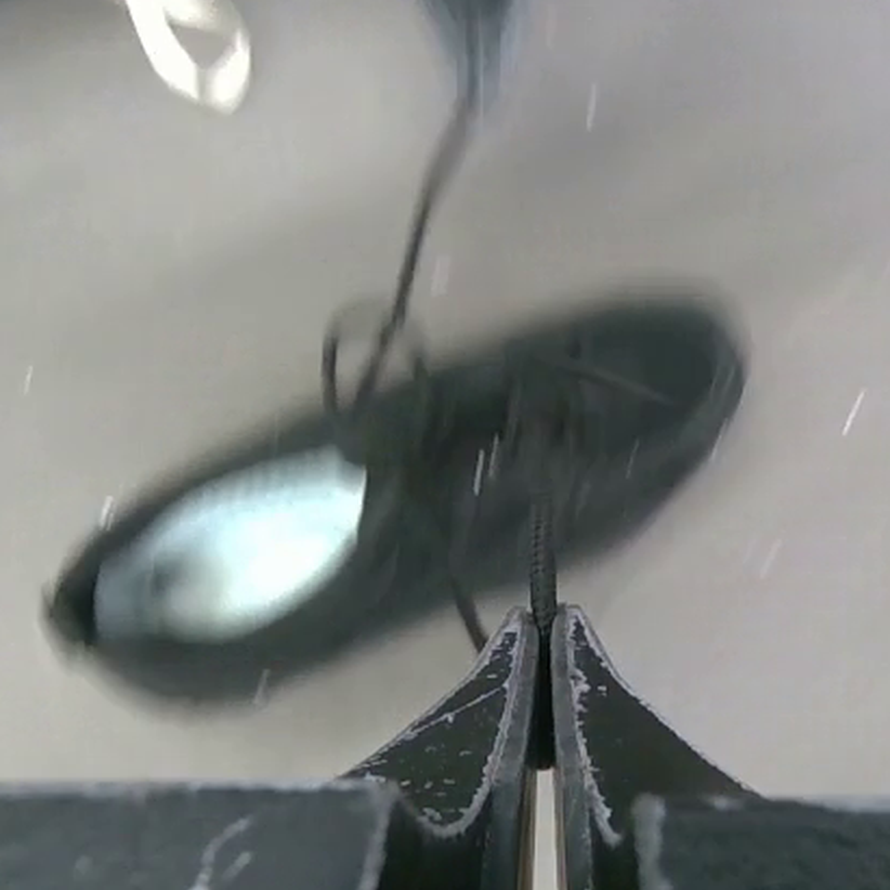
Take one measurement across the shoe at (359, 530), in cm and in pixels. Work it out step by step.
Physical size: about 25.3 cm
Edge pixels: (54, 635), (737, 402)
Size in the image = sqrt((737 - 54)^2 + (635 - 402)^2) = 722 px
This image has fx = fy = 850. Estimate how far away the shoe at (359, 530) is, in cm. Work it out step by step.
Distance from the camera = focal length * physical size / size in the image = 850 * 25.3 / 722 = 29.8 cm
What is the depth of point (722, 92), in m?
0.42
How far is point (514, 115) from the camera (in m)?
0.40
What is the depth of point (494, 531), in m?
0.29
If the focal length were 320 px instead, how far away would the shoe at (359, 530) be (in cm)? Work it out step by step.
Distance from the camera = focal length * physical size / size in the image = 320 * 25.3 / 722 = 11.2 cm
